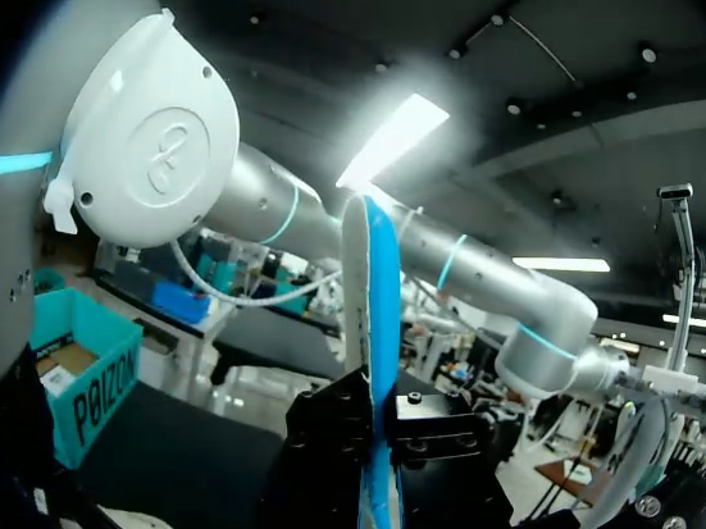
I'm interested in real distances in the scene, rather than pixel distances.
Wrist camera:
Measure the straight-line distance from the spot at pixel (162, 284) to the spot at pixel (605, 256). 4.82 metres
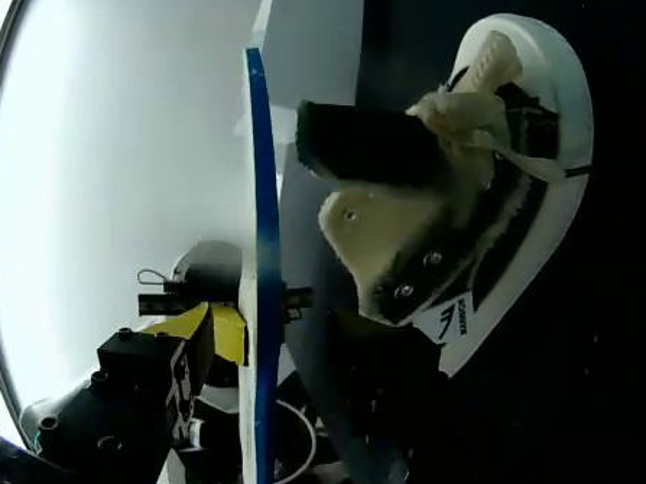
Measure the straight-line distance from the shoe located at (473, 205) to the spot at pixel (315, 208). 0.40 metres
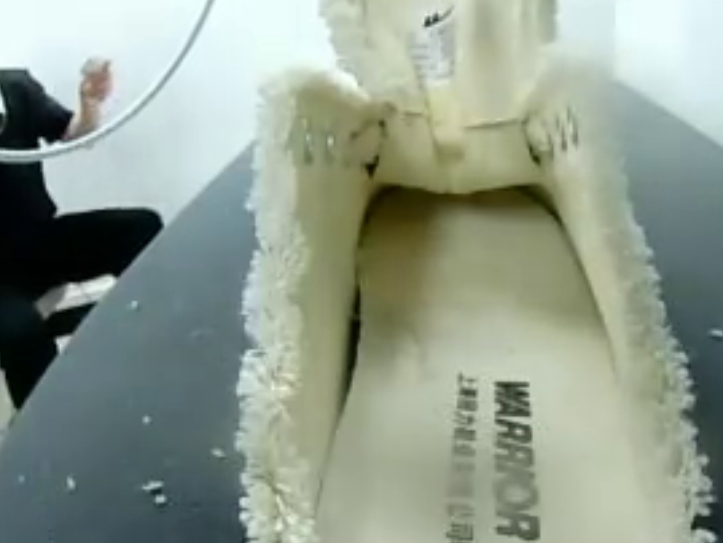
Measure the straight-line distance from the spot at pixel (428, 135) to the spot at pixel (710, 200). 0.19 metres
